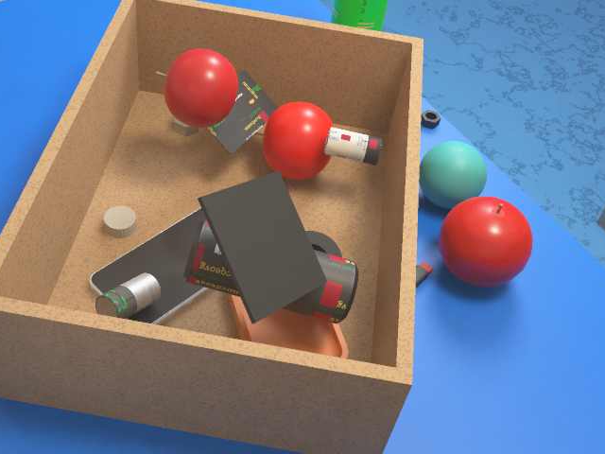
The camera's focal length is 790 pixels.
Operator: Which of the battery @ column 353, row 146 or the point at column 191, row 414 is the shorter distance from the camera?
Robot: The point at column 191, row 414.
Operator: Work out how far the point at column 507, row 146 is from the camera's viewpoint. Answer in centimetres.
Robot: 231.4cm.
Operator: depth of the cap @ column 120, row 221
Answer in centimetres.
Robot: 71.8cm.
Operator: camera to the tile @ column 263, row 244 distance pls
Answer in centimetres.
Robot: 57.4cm.
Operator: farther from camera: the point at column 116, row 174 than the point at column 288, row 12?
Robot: Nope.
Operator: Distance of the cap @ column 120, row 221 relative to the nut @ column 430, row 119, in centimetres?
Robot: 36.7cm.
